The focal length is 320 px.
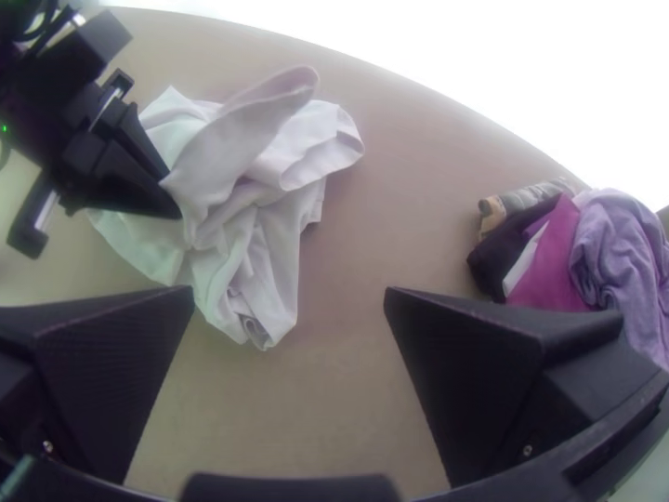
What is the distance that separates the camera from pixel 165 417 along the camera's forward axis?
28.1 cm

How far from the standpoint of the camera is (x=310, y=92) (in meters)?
0.183

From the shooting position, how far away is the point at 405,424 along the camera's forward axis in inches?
11.75

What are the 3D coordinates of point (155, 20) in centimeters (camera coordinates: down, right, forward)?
(-43.8, -33.3, 42.2)

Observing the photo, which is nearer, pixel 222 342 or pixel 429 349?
pixel 429 349

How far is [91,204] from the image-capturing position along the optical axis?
0.160 meters

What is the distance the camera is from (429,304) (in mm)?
82

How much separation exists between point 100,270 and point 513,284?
1.478ft

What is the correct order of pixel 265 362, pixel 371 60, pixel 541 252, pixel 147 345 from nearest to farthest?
pixel 147 345
pixel 541 252
pixel 265 362
pixel 371 60

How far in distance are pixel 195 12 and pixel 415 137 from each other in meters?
0.470

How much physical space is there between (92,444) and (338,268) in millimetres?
295

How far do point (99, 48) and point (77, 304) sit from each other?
0.424 ft

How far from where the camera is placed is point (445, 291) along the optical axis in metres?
0.334

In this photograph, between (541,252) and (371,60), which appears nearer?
(541,252)

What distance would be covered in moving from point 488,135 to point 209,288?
0.397m

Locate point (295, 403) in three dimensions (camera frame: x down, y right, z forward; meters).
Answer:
(0.157, -0.035, 0.298)

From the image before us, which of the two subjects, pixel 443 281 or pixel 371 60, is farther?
pixel 371 60

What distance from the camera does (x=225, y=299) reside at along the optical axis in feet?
0.875

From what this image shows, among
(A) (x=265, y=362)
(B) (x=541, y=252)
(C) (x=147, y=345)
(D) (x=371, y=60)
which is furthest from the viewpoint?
(D) (x=371, y=60)

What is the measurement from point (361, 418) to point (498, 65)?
60.5 cm

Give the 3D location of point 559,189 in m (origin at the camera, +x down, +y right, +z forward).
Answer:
(-0.067, 0.293, 0.330)

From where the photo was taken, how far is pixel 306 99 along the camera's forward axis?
0.188 metres

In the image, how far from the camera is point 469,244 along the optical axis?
0.349 meters
